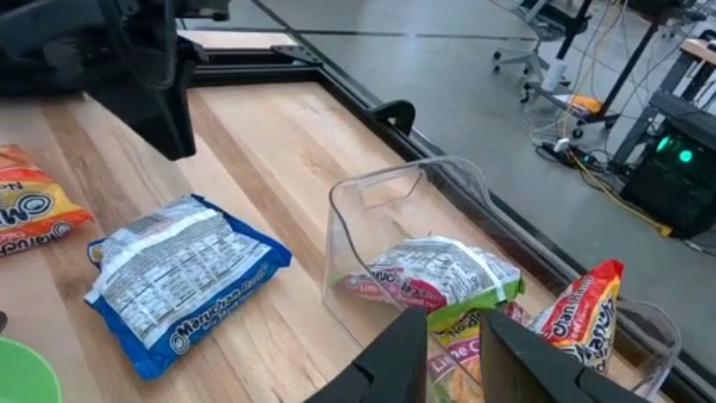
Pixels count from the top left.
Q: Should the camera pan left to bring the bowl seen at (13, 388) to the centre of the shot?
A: yes
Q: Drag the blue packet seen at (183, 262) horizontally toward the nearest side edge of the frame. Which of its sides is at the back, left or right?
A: right
